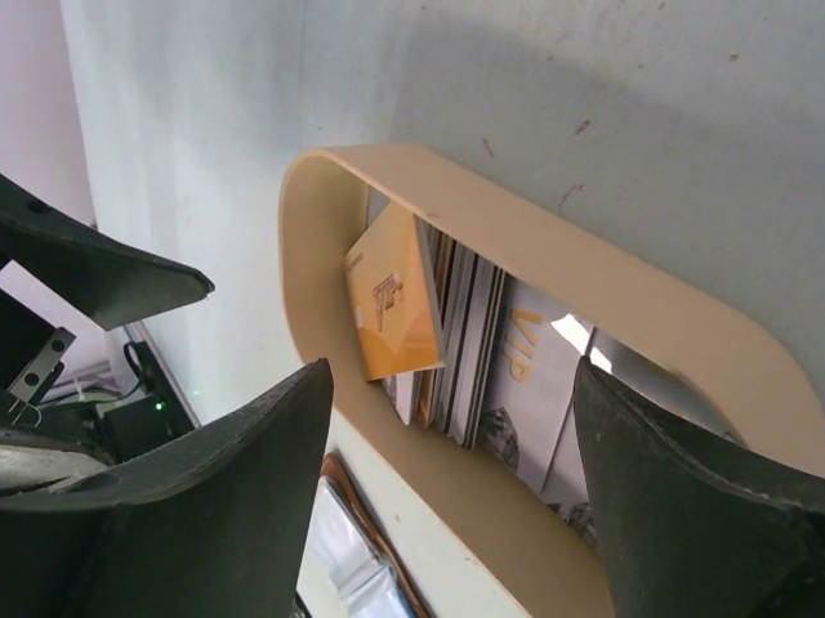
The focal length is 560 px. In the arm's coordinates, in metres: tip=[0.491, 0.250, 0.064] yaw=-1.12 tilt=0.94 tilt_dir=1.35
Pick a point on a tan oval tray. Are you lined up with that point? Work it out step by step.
Tan oval tray: at (686, 328)
Spot straight below the gripper: (529, 339)
Error right in the picture: about 0.052 m
Error up in the picture: about 0.023 m
Picture right, in the arm's axes = (cos(yaw), sin(yaw)) = (cos(-1.12), sin(-1.12)) = (0.436, -0.900)
Picture up, in the arm's axes = (-sin(yaw), cos(yaw)) = (0.900, 0.436)
Move = error right * picture right + error up * picture up = 0.052 * (0.436, -0.900) + 0.023 * (0.900, 0.436) = (0.043, -0.037) m
Target = tip + move = (0.491, 0.250) + (0.043, -0.037) = (0.534, 0.213) m
Distance to move = sqrt(0.043^2 + (-0.037)^2) = 0.057 m
Lined up (within 0.02 m)? 0.057 >= 0.02, so no
